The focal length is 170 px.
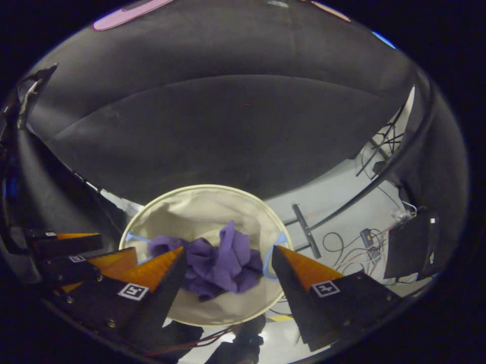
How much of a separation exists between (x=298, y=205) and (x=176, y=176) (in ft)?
2.19

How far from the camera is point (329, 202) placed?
0.86 meters

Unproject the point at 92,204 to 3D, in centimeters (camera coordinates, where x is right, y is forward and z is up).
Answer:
(-65.5, 47.3, -11.0)

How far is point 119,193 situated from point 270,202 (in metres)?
0.77

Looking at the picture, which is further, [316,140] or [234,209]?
[316,140]

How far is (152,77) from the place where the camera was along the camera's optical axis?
23.9cm

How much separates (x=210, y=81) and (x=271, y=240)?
454mm

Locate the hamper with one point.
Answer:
[186, 195]

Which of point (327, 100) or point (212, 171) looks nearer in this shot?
point (327, 100)

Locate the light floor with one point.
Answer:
(333, 202)

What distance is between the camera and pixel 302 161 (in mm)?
622

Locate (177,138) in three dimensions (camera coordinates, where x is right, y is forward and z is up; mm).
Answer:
(-177, 405, 138)

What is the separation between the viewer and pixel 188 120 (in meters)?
0.37

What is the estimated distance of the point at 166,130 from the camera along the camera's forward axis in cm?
37.3

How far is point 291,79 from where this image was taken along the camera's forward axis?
30.7cm

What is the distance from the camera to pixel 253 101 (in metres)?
0.36

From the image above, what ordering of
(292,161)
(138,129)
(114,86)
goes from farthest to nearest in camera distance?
1. (292,161)
2. (138,129)
3. (114,86)

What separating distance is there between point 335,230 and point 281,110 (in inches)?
29.09

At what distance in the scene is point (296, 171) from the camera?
2.225 feet
